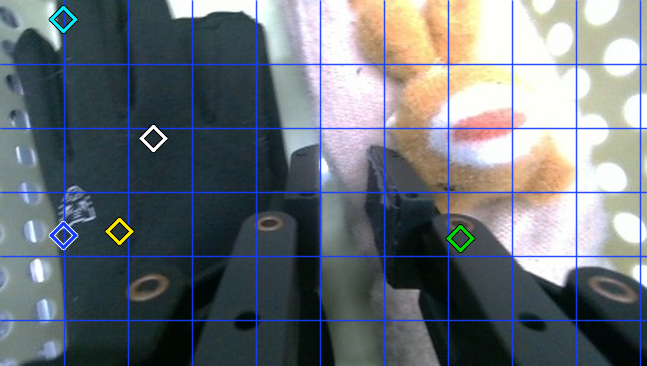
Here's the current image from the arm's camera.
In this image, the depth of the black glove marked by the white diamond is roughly 10.5 centimetres.
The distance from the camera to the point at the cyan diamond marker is 11.9 centimetres.
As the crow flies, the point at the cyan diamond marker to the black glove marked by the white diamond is 6.2 centimetres.
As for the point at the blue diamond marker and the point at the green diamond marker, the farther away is the point at the blue diamond marker.
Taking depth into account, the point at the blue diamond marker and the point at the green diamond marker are 11.9 centimetres apart.
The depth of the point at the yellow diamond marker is 10.3 centimetres.
